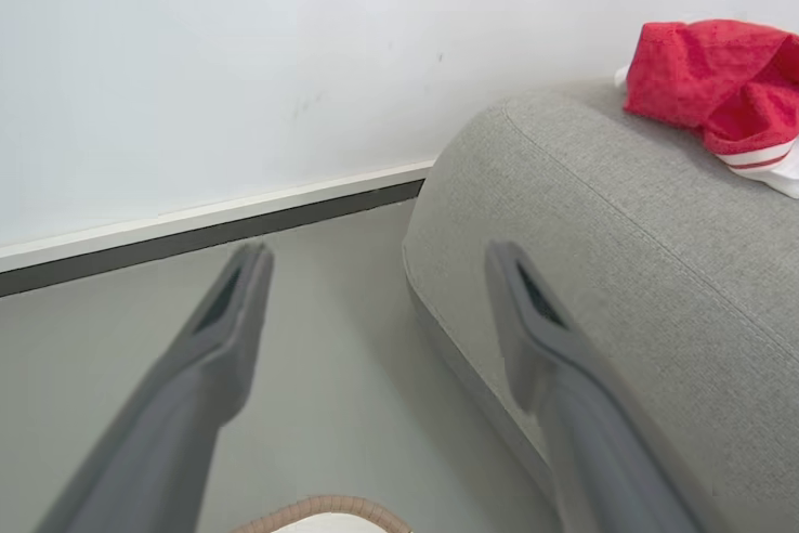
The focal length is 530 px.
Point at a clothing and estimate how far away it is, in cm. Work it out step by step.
Position in the image: (767, 89)
Endpoints: (777, 146), (797, 35)
Span in the image = sqrt((797 - 777)^2 + (146 - 35)^2) = 113 px
Real span: about 8.2 cm
Distance from the camera = focal length * real span / span in the image = 530 * 8.2 / 113 = 38.5 cm
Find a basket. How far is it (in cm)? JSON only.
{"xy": [312, 511], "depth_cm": 36.7}
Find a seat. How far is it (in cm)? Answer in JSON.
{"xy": [702, 323], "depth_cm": 35.2}
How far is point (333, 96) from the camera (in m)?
0.672
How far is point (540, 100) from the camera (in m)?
0.497
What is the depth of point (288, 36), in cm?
58.3
